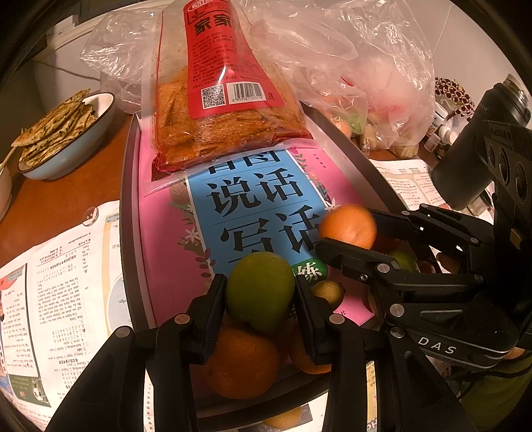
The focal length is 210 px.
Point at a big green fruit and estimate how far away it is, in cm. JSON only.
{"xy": [261, 282], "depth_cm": 9.8}
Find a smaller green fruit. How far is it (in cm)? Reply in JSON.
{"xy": [329, 290], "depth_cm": 12.2}
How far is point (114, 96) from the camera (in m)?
0.19
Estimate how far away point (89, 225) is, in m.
0.15
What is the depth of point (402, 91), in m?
0.17
